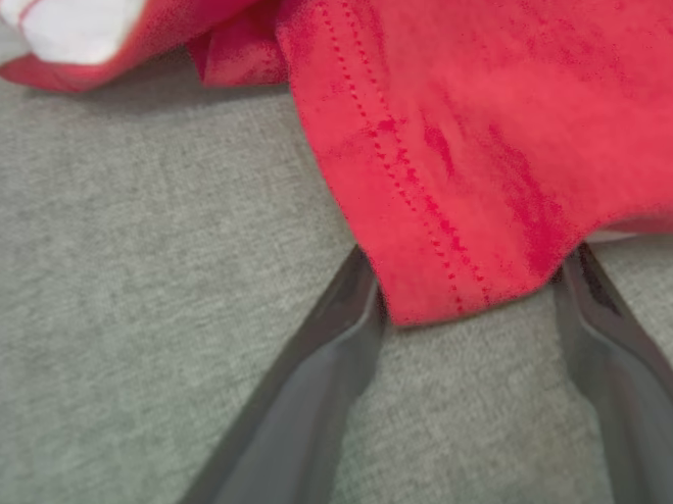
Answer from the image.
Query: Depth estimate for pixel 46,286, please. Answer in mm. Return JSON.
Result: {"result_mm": 103}
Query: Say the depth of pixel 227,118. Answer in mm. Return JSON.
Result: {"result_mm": 120}
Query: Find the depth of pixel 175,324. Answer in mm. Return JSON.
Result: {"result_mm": 96}
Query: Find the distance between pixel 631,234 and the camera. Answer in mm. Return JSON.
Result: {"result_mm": 94}
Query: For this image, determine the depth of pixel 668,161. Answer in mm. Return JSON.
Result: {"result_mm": 82}
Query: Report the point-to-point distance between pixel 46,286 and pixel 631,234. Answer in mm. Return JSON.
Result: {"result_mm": 113}
